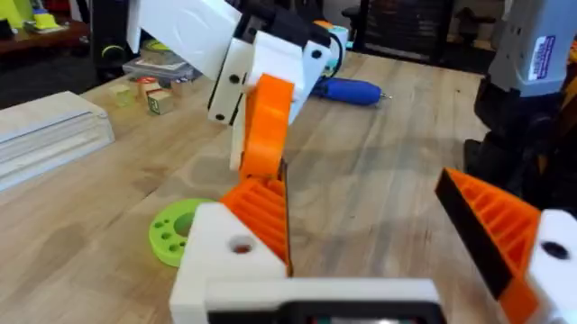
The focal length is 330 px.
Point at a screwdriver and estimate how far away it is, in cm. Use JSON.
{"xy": [352, 91], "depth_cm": 64.1}
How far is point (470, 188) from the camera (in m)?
0.128
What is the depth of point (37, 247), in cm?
34.6
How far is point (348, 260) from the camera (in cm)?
35.5
